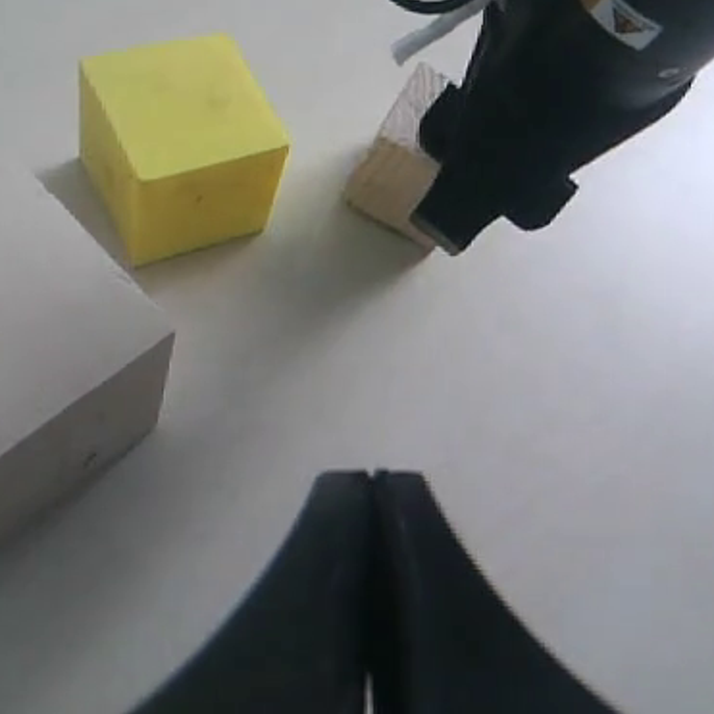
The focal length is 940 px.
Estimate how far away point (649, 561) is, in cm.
37.7
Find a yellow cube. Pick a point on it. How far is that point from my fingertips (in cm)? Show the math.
Where the fingertips would meet: at (382, 542), depth: about 12.0 cm
Yellow cube: at (183, 131), depth: about 34.8 cm
Ahead = object depth - fingertip depth = 34.8 - 12.0 = 22.8 cm
Right of the fingertips: about -7.0 cm
Down from the fingertips: about -9.0 cm
Distance = sqrt(ahead^2 + right^2 + down^2) = sqrt(22.8^2 + (-7.0)^2 + (-9.0)^2) = 25.5 cm
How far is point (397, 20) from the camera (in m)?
0.494
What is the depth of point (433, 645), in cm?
7.8
